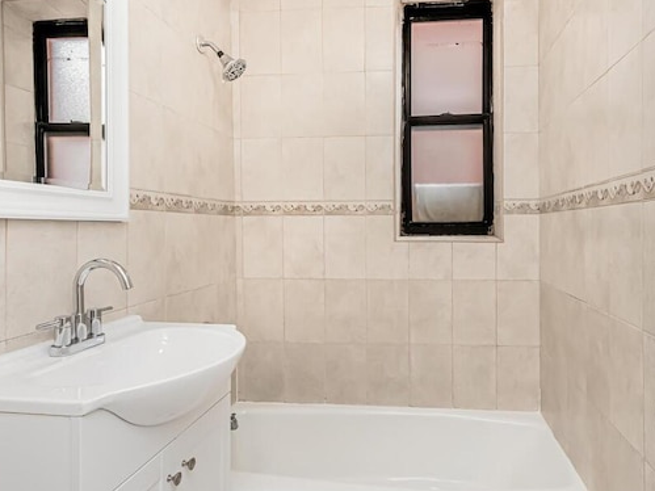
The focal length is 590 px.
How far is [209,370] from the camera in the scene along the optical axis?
1.23 m

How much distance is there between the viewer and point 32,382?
117 centimetres

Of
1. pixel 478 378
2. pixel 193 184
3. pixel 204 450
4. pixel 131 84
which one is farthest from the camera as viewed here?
pixel 478 378

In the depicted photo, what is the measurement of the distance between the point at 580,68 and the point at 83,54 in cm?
159

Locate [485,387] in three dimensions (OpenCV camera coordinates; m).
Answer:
(0.74, 0.67, 2.81)

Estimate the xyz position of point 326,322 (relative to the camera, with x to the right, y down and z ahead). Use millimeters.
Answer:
(-8, 375, 2879)

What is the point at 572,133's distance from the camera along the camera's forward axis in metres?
2.16

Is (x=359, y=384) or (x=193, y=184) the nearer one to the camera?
(x=193, y=184)

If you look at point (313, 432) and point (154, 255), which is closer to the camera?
point (154, 255)

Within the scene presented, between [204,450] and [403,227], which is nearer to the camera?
[204,450]

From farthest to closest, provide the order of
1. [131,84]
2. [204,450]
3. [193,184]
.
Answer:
1. [193,184]
2. [131,84]
3. [204,450]

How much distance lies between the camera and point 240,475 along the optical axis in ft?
6.59

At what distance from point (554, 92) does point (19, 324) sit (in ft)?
6.97

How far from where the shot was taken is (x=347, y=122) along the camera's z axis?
284cm

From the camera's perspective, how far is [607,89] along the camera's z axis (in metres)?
1.76

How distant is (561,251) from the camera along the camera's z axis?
7.72 ft

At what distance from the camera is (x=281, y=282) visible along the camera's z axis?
291 centimetres

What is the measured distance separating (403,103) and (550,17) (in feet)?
2.60

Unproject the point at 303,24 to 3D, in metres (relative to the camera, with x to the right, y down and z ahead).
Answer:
(-0.12, -1.07, 2.85)

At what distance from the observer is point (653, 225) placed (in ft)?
4.67

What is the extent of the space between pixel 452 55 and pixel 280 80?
36.2 inches

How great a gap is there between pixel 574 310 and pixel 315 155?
136cm

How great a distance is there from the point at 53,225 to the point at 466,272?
6.26 ft
